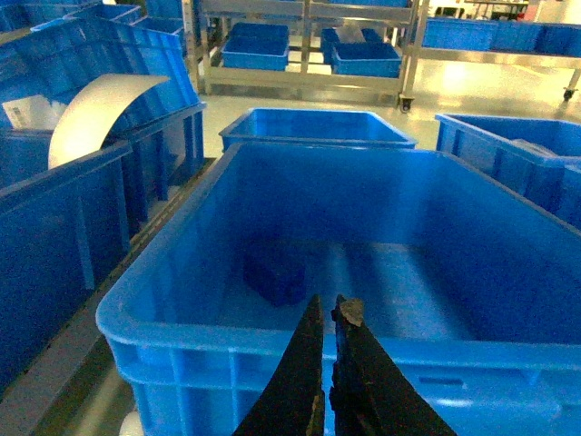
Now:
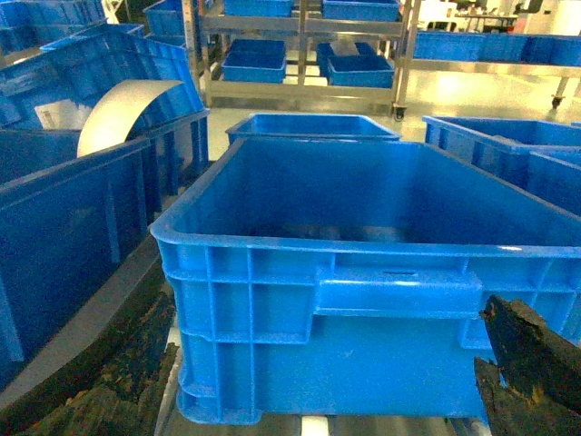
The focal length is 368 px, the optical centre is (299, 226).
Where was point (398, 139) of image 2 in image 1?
[414, 146]
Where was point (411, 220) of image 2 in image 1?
[426, 237]
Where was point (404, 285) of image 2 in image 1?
[450, 405]
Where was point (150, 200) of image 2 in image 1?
[133, 208]
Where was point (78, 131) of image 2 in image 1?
[50, 132]
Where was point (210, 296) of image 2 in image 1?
[179, 403]
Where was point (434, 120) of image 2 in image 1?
[449, 119]
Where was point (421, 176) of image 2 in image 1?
[439, 190]
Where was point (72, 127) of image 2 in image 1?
[44, 127]
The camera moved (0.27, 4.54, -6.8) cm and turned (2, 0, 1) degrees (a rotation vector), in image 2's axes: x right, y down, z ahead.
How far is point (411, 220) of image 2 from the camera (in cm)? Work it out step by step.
Same point in image 1: (426, 237)
Lens distortion: small
With the camera's turn undone = (426, 237) rotated by (-2, 0, -1) degrees = (426, 248)
Disparity in y = 248 - 220 = 28 px
Pixels from centre = 248 - 226 = 22 px
Depth = (focal length × move down - pixels from centre × move ahead) / disparity = (368 × 4.54 - 22 × (-6.8)) / 28 = (1670.72 - (-149.6)) / 28 = 1820.32 / 28 = 65.0 cm
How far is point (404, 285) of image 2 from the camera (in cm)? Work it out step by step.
Same point in image 1: (450, 405)
Lens distortion: small
With the camera's turn undone = (450, 405) rotated by (-2, 0, -1) degrees = (456, 418)
Disparity in y = 418 - 285 = 133 px
Pixels from centre = 418 - 226 = 192 px
Depth = (focal length × move down - pixels from centre × move ahead) / disparity = (368 × 4.54 - 192 × (-6.8)) / 133 = (1670.72 - (-1305.6)) / 133 = 2976.32 / 133 = 22.4 cm
